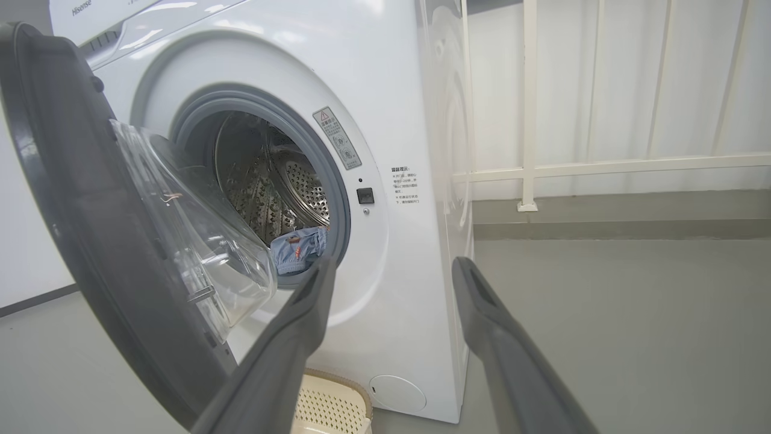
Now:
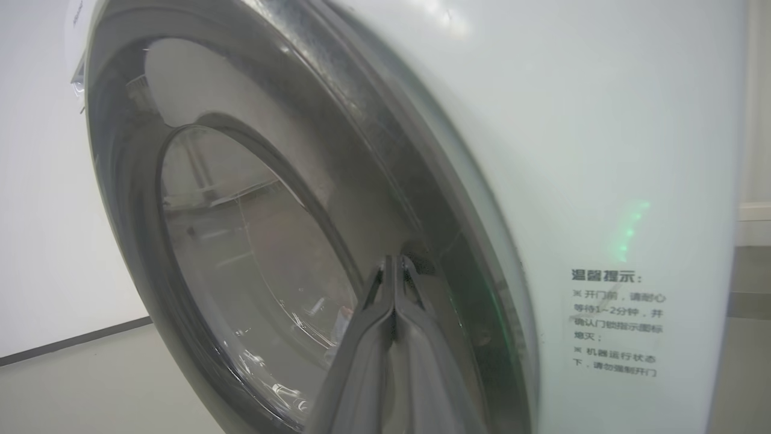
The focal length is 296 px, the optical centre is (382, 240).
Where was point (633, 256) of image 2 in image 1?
[406, 161]
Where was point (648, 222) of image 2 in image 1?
[408, 149]
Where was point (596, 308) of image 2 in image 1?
[399, 181]
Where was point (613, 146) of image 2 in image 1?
[397, 126]
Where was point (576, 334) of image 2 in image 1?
[395, 191]
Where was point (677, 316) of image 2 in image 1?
[419, 180]
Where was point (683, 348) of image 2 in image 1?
[422, 191]
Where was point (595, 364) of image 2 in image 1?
[402, 201]
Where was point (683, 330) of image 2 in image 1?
[421, 184]
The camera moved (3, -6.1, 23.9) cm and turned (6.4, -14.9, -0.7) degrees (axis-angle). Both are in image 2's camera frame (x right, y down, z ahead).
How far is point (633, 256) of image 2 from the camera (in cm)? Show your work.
In image 1: (406, 161)
Lens distortion: too large to triangulate
Depth ≈ 10.6 cm
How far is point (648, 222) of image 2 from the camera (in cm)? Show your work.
In image 1: (408, 149)
Lens distortion: too large to triangulate
Depth ≈ 9.9 cm
